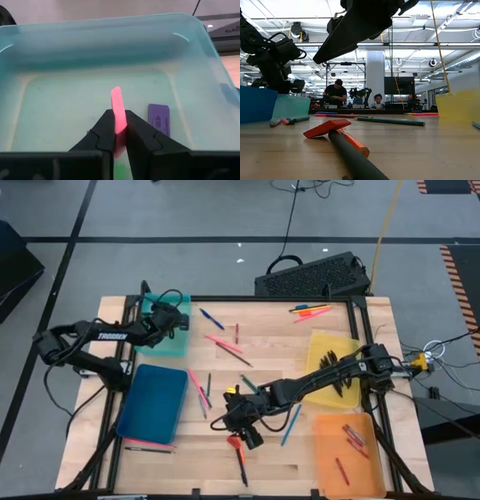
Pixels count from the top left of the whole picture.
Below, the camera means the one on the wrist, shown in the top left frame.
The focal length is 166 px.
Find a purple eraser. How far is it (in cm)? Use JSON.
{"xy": [159, 119], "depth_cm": 15.3}
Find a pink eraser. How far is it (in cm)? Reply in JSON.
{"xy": [117, 113], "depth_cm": 9.7}
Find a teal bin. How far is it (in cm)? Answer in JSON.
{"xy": [6, 57], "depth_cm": 17.0}
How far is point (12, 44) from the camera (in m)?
0.163
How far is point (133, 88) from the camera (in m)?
0.180
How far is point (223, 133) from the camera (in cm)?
15.1
